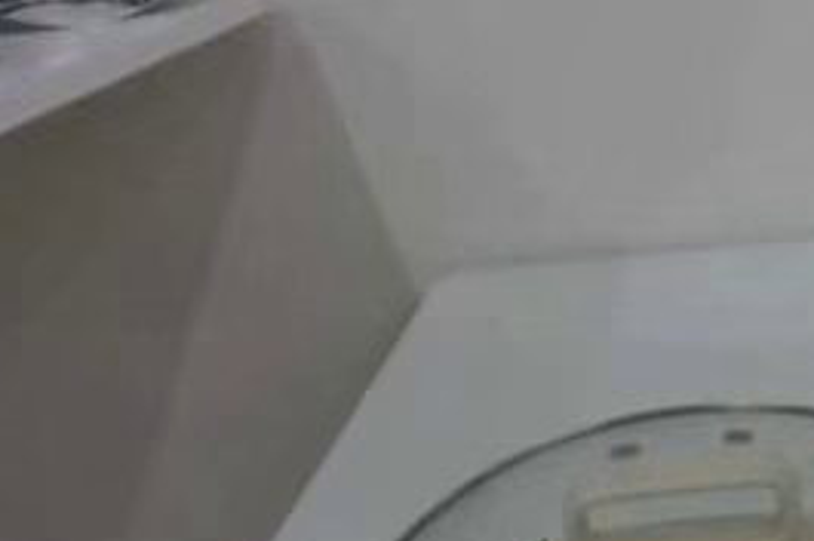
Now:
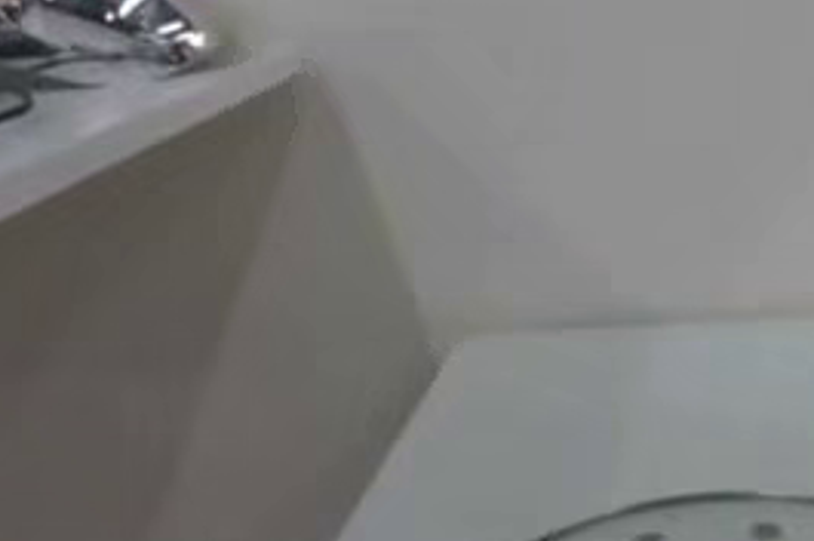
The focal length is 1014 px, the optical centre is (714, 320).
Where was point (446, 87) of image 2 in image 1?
[414, 23]
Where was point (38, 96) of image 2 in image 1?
[1, 37]
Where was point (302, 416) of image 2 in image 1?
[286, 361]
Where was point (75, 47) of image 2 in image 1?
out of view
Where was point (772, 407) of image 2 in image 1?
[747, 327]
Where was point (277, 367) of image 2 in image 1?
[259, 313]
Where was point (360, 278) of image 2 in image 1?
[337, 220]
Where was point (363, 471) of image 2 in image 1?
[350, 414]
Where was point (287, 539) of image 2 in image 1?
[278, 485]
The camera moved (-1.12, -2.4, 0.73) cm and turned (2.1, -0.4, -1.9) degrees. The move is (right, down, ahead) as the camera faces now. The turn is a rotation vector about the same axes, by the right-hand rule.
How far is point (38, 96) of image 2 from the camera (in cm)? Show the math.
Same point in image 1: (1, 37)
Lens distortion: too large to triangulate
Depth ~ 52.9 cm
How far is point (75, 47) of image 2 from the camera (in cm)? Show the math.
Same point in image 1: out of view, so can't triangulate
Depth ~ 56.7 cm
